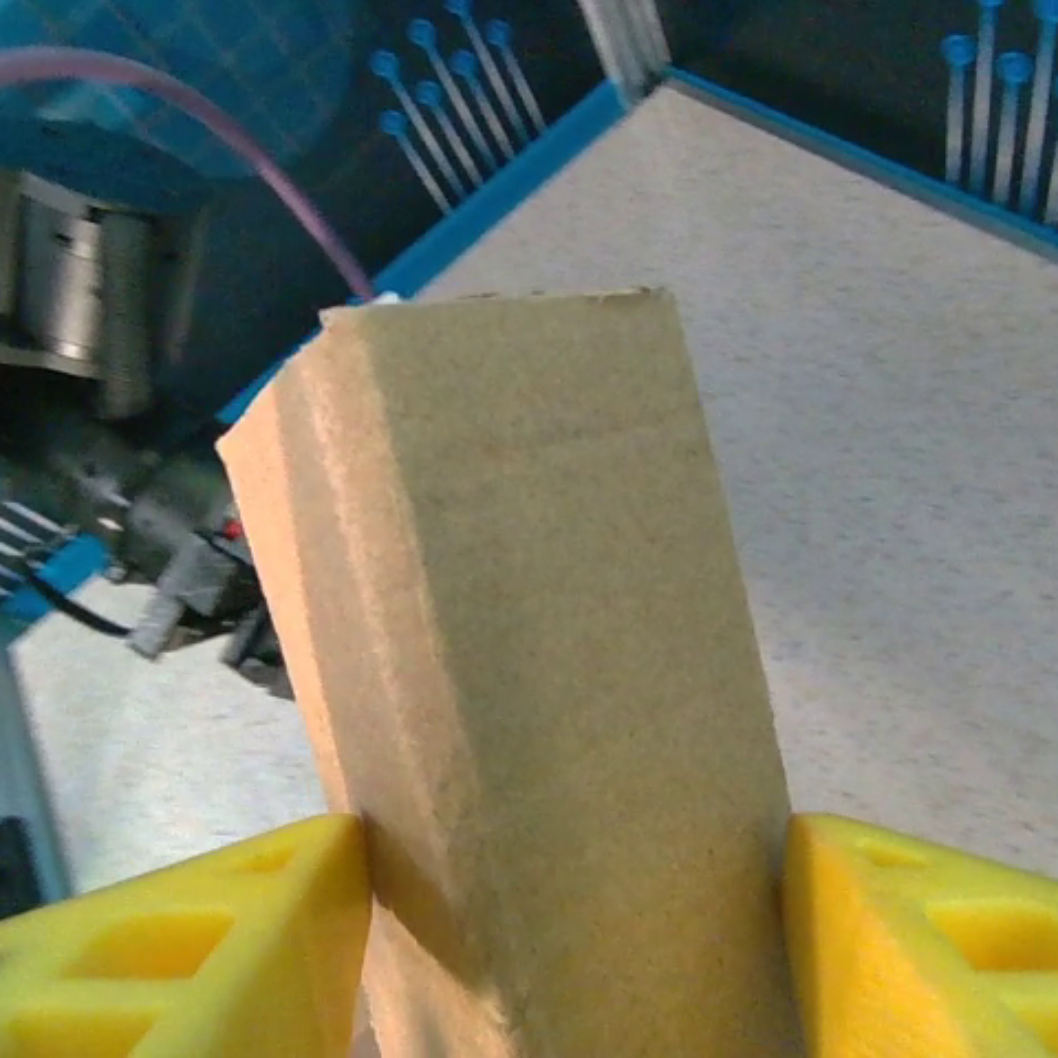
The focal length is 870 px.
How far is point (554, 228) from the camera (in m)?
0.679
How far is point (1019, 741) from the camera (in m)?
0.390
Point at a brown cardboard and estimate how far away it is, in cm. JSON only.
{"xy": [477, 483], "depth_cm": 7.9}
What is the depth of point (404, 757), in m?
0.078
